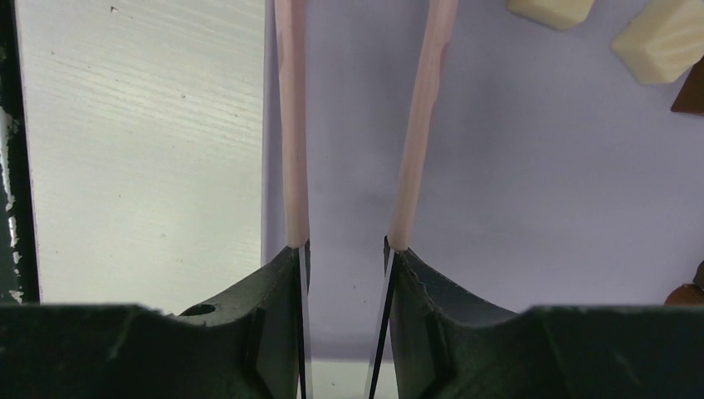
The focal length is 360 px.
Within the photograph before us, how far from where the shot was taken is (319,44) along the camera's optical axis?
0.141m

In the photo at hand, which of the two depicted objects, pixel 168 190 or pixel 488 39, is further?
pixel 168 190

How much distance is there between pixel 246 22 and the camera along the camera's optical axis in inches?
5.39

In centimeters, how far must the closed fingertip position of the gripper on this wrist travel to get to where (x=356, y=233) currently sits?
3.2

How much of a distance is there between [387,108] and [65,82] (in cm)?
13.1

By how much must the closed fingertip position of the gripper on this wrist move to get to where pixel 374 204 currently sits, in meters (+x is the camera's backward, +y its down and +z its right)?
(-0.025, -0.015, 0.013)

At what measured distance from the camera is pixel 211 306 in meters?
0.076

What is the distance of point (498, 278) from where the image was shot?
0.655 feet

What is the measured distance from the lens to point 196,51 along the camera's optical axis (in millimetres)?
141

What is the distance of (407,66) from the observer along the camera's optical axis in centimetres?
14.7

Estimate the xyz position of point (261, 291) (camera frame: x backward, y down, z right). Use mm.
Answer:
(-86, 22, -21)

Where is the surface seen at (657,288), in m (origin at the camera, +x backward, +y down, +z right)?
(-0.210, 0.052, 0.181)

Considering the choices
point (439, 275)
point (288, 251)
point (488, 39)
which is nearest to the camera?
point (439, 275)

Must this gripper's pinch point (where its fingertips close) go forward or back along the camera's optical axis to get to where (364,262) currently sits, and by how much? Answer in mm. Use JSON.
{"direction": "forward", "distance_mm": 40}

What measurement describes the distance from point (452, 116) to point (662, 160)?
110mm

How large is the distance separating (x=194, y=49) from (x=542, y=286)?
21.3 centimetres

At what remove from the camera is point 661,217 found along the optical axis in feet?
0.616

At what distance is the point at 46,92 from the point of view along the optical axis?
0.144 metres

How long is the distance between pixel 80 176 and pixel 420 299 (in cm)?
16.2

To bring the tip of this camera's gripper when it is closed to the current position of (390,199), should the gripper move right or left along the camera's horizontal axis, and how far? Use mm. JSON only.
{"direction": "right", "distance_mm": 21}

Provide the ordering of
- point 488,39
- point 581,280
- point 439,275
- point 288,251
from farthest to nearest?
point 581,280, point 488,39, point 288,251, point 439,275

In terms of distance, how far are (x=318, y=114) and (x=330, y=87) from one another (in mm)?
12

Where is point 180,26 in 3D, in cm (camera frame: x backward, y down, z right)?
(-13.6, -6.7, -6.5)

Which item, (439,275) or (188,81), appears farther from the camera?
(188,81)

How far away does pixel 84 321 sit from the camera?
34mm

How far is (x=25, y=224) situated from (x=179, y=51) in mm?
116

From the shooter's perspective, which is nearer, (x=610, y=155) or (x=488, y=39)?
(x=488, y=39)
